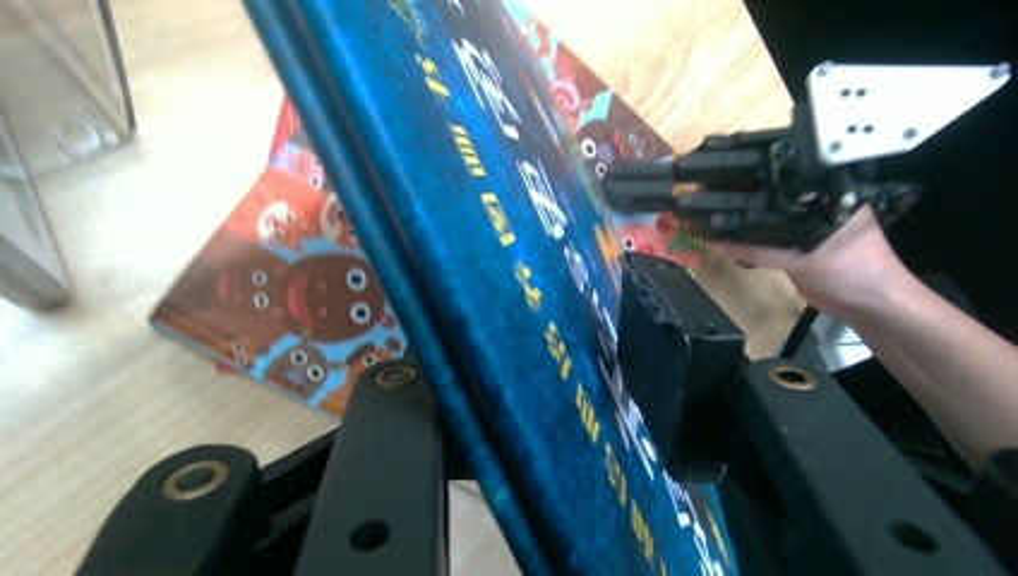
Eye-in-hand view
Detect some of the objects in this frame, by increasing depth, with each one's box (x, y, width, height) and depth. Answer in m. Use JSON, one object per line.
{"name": "clear acrylic holder", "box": [0, 0, 134, 310], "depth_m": 0.217}
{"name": "red cartoon book", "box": [151, 101, 255, 314], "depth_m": 0.229}

